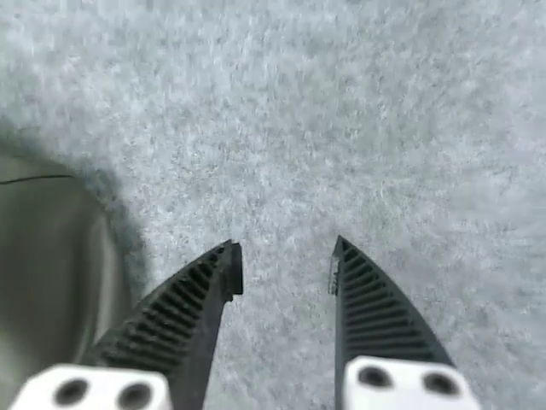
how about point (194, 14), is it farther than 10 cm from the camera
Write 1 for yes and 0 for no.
1

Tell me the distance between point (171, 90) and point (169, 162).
3.3 cm

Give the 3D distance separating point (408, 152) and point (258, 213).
7.8 cm

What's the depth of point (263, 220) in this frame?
18.6 cm

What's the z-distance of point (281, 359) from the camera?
19.2 cm

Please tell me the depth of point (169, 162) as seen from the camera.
18.3 cm

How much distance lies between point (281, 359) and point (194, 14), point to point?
16.9 cm

